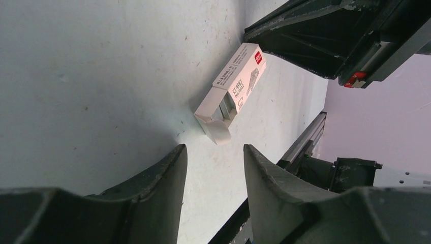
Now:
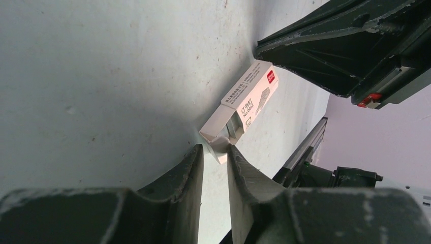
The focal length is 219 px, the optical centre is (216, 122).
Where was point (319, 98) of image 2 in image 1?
[316, 92]
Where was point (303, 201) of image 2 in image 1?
on the gripper
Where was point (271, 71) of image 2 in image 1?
[258, 52]
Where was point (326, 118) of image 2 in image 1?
[324, 113]
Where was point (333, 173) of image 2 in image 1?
[333, 164]
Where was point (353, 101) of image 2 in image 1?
[340, 82]
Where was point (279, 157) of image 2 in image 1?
[278, 148]
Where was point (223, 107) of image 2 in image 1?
[215, 89]
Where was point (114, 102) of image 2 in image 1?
[105, 74]
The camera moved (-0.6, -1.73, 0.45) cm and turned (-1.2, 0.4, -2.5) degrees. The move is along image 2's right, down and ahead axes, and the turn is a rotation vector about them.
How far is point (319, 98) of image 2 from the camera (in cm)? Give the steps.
Match in image 1: (316, 92)
Lens distortion: small
Without the rotation = (316, 92) rotated by (1.2, -0.4, 2.5) degrees = (316, 92)
Shift in y = 92 - 98 = -6 px, too small to triangulate
Estimated depth ≈ 51.3 cm
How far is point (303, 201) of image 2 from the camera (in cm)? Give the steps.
Match in image 1: it moves with the camera, so can't triangulate
Estimated depth ≈ 3.2 cm
